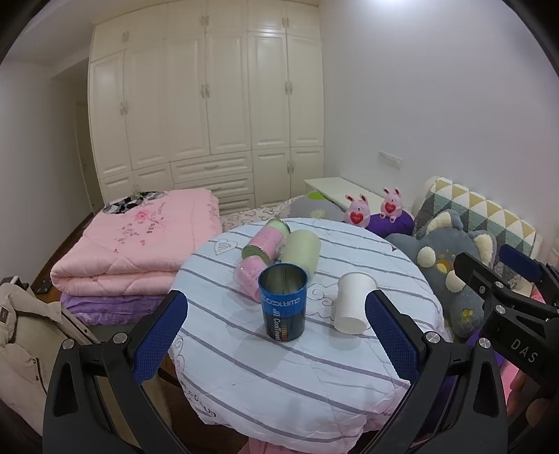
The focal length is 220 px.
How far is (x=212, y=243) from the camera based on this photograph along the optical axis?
1.817 feet

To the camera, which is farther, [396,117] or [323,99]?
[323,99]

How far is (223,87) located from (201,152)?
2.158 feet

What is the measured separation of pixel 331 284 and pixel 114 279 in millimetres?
895

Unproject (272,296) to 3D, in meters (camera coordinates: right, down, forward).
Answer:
(-0.003, 0.082, 0.255)

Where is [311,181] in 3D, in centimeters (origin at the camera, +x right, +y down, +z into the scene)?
(33.4, -42.9, 188.6)

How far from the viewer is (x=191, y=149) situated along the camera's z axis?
5.898ft

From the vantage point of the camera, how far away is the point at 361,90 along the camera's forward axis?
1382mm

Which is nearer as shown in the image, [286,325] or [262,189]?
[286,325]

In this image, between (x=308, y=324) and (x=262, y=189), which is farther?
(x=262, y=189)

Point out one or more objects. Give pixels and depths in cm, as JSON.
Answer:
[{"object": "green cup", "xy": [301, 249], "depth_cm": 42.0}, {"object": "round table", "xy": [314, 391], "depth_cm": 22.0}, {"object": "pink can", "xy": [266, 240], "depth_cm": 45.3}]

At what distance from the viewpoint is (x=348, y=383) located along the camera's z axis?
22.5 centimetres

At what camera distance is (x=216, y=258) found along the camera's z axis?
49.9 cm

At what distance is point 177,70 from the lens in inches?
55.18

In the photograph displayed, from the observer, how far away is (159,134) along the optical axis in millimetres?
1628

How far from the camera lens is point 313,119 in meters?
2.018

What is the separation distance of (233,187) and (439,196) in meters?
1.772

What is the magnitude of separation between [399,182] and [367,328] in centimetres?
133.2
